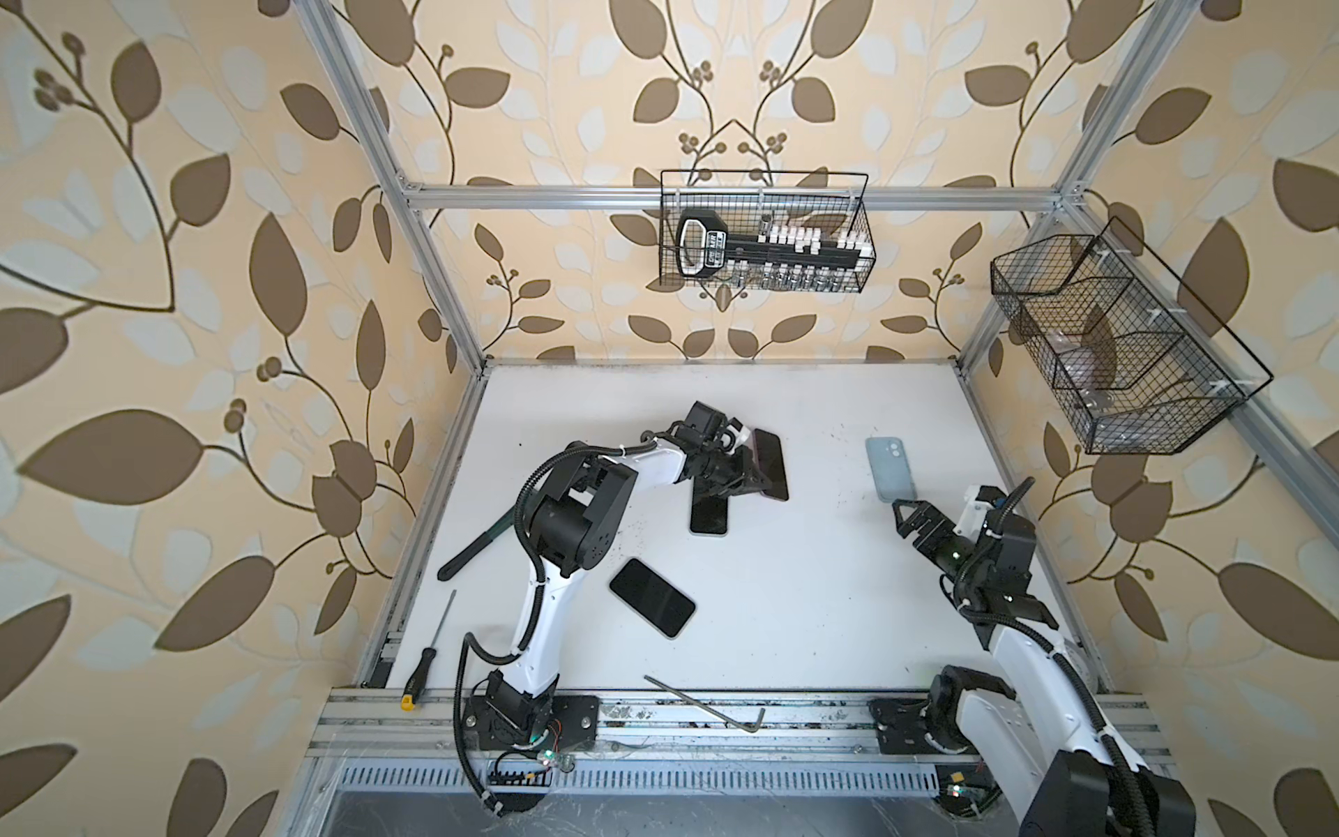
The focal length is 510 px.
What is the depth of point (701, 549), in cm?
93.7
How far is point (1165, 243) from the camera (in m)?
0.746
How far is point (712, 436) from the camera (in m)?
0.874
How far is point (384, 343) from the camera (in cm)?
92.2
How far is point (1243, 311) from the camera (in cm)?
63.9
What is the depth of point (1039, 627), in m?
0.575
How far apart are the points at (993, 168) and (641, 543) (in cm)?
91.9
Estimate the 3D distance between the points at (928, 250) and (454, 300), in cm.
100.2
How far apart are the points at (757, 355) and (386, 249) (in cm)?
79.9
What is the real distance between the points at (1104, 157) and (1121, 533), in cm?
62.2
